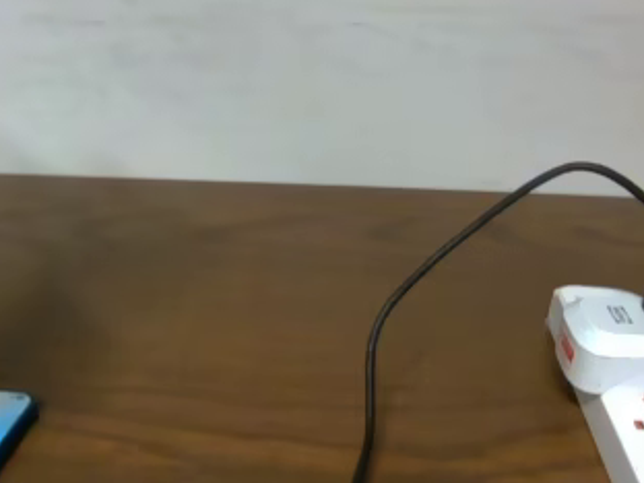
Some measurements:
If you measured from the camera, how much farther would the spot at pixel (124, 343) be than the spot at pixel (564, 368)? (in centimeters) Answer in JSON.
=> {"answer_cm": 6.1}
Which is more close to camera, the spot at pixel (616, 213) or the spot at pixel (118, 397)? Answer in JSON.
=> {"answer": "spot at pixel (118, 397)"}
At what distance from the camera does the spot at pixel (100, 312) appear? (in centimeters) Answer in JSON.
=> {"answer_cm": 43.0}
Could you estimate how far the spot at pixel (91, 236) is from the camera? (in centimeters) Answer in JSON.
=> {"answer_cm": 52.4}
What's the distance from my viewpoint to the spot at pixel (1, 459)? (in centimeters) Answer in JSON.
=> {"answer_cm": 31.2}
How far are the spot at pixel (100, 312) and the spot at pixel (564, 368) from each other? (in centimeters) Answer in JSON.
=> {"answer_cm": 28.3}
how far apart the spot at pixel (1, 459) and the spot at pixel (616, 213)
(in centimeters) Answer in JSON.
=> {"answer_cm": 48.2}
